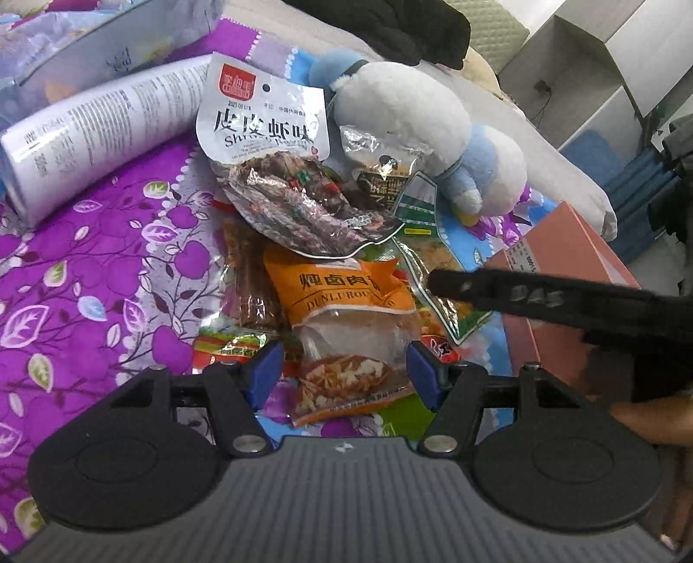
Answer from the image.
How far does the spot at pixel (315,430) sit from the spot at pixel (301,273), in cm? About 8.1 cm.
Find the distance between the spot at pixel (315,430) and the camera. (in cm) That's 15.0 cm.
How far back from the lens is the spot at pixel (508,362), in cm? Depth: 25.3 cm.
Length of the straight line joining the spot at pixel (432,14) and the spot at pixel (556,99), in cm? Somewhere around 164.2 cm.
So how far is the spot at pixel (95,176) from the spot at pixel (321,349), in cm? Close to 15.9 cm.
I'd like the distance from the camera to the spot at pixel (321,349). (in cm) The camera is 14.5 cm from the spot at pixel (321,349).
